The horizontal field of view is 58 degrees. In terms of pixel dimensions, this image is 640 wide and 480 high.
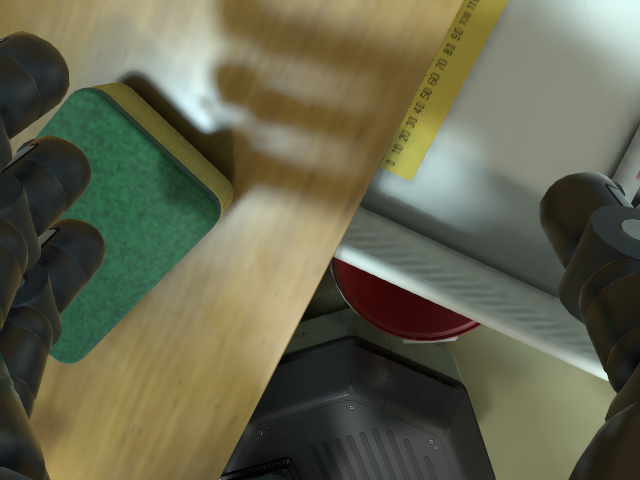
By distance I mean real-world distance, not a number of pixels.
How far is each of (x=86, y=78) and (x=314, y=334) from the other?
2.843 feet

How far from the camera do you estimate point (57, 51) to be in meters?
0.115

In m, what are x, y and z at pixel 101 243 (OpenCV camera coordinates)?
(-0.055, 0.001, 0.143)

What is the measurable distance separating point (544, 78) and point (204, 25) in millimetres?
243

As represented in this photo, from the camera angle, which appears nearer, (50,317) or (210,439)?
(50,317)

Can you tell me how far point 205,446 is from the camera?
0.903 ft

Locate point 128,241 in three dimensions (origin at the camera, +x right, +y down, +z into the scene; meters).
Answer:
(-0.069, 0.001, 0.207)

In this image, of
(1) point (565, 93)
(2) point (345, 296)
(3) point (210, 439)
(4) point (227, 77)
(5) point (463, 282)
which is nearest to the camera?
(4) point (227, 77)

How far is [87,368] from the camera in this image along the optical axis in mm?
264

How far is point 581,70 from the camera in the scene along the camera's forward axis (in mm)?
363

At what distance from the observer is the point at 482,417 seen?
123.6 cm

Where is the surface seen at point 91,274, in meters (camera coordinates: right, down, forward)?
(-0.056, 0.008, 0.141)

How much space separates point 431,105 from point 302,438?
0.738 metres

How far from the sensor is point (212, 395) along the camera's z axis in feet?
0.871

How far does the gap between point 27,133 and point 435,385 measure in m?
0.874

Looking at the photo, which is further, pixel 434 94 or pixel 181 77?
pixel 434 94

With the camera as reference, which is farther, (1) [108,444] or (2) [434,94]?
(2) [434,94]

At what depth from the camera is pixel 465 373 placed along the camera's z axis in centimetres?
120.2

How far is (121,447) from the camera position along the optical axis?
0.911 feet

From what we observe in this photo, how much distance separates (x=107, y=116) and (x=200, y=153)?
0.042m

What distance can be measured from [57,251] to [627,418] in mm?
119

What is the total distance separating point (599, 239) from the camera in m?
0.111

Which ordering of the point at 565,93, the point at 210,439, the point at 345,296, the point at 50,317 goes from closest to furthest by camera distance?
the point at 50,317 → the point at 210,439 → the point at 565,93 → the point at 345,296
